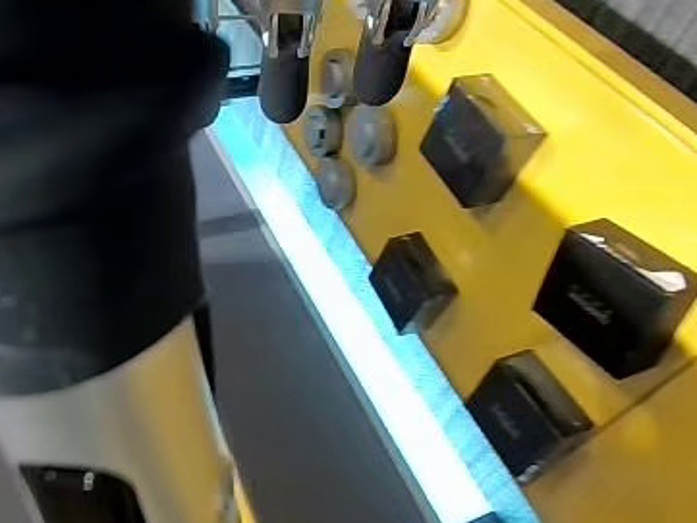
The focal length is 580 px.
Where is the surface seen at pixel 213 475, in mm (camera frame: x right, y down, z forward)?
(-20, 31, 85)

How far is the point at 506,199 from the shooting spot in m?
0.553

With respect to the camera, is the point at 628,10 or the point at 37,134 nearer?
the point at 37,134

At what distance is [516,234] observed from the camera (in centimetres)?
55.2

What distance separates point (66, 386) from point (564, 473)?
0.588m

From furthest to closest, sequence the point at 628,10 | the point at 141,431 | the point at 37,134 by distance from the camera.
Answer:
the point at 628,10 > the point at 141,431 > the point at 37,134

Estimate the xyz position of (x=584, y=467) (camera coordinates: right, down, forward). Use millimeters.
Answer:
(196, 174, 561)

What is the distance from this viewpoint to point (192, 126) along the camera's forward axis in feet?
0.209

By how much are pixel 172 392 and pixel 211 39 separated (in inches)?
1.69

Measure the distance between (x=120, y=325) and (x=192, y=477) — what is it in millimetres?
27

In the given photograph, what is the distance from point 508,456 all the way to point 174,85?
0.582 meters

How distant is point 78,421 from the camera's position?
0.224ft

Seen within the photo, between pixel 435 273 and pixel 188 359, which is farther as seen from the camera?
pixel 435 273

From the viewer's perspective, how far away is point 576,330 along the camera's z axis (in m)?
0.500

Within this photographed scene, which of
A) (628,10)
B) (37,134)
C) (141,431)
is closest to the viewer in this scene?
(37,134)

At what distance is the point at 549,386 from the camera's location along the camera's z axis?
54.9 cm

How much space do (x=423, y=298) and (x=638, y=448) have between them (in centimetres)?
22.1

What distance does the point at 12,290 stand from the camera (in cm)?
5.8

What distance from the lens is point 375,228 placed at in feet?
2.455

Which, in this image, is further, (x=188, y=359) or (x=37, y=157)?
(x=188, y=359)

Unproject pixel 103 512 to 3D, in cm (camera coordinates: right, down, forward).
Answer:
(-3.2, 3.3, 7.6)

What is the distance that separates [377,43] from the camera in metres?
0.164
